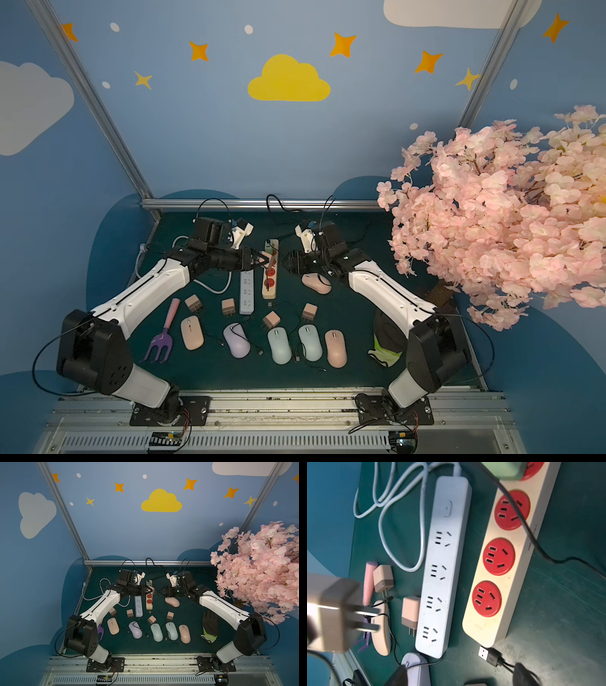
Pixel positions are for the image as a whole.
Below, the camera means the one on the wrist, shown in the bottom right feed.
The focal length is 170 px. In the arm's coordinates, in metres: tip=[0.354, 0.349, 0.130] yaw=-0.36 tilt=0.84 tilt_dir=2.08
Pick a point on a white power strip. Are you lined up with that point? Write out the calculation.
White power strip: pixel (449, 552)
Going straight down, the gripper lands at: (534, 634)
Offset right in the image ≈ -0.090 m
Offset up in the image ≈ 0.086 m
Image right, in the arm's axes = (cos(yaw), sin(yaw)) = (cos(-0.36), sin(-0.36)) = (0.936, -0.352)
Image up, in the arm's axes = (-sin(yaw), cos(yaw)) = (0.352, 0.936)
Move = offset right · image right + offset up · image up = -0.090 · (0.936, -0.352) + 0.086 · (0.352, 0.936) = (-0.054, 0.112) m
Goal = tip + move = (0.354, 0.349) + (-0.054, 0.112) = (0.300, 0.461) m
Length of the move = √((-0.054)² + 0.112²) = 0.124 m
Lined up (within 0.02 m)? 0.124 ≥ 0.02, so no
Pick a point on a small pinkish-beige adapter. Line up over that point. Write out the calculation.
Small pinkish-beige adapter: pixel (314, 609)
Going straight down, the gripper lands at: (534, 634)
Offset right in the image ≈ -0.052 m
Offset up in the image ≈ 0.035 m
Image right, in the arm's axes = (cos(yaw), sin(yaw)) = (cos(-0.36), sin(-0.36)) = (0.936, -0.352)
Image up, in the arm's axes = (-sin(yaw), cos(yaw)) = (0.352, 0.936)
Move = offset right · image right + offset up · image up = -0.052 · (0.936, -0.352) + 0.035 · (0.352, 0.936) = (-0.036, 0.051) m
Goal = tip + move = (0.354, 0.349) + (-0.036, 0.051) = (0.318, 0.400) m
Length of the move = √((-0.036)² + 0.051²) = 0.062 m
Lined up already (within 0.02 m)? 0.062 ≥ 0.02, so no
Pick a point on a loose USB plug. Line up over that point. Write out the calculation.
Loose USB plug: pixel (485, 654)
Going straight down, the gripper lands at: (534, 634)
Offset right in the image ≈ -0.056 m
Offset up in the image ≈ -0.032 m
Image right, in the arm's axes = (cos(yaw), sin(yaw)) = (cos(-0.36), sin(-0.36)) = (0.936, -0.352)
Image up, in the arm's axes = (-sin(yaw), cos(yaw)) = (0.352, 0.936)
Move = offset right · image right + offset up · image up = -0.056 · (0.936, -0.352) + (-0.032) · (0.352, 0.936) = (-0.064, -0.010) m
Goal = tip + move = (0.354, 0.349) + (-0.064, -0.010) = (0.290, 0.339) m
Length of the move = √((-0.064)² + (-0.010)²) = 0.065 m
Lined up already (within 0.02 m)? 0.065 ≥ 0.02, so no
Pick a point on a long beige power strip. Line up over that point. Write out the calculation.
Long beige power strip: pixel (539, 512)
Going straight down, the gripper lands at: (534, 634)
Offset right in the image ≈ 0.013 m
Offset up in the image ≈ 0.111 m
Image right, in the arm's axes = (cos(yaw), sin(yaw)) = (cos(-0.36), sin(-0.36)) = (0.936, -0.352)
Image up, in the arm's axes = (-sin(yaw), cos(yaw)) = (0.352, 0.936)
Move = offset right · image right + offset up · image up = 0.013 · (0.936, -0.352) + 0.111 · (0.352, 0.936) = (0.051, 0.099) m
Goal = tip + move = (0.354, 0.349) + (0.051, 0.099) = (0.405, 0.448) m
Length of the move = √(0.051² + 0.099²) = 0.111 m
Lined up already (within 0.02 m)? 0.111 ≥ 0.02, so no
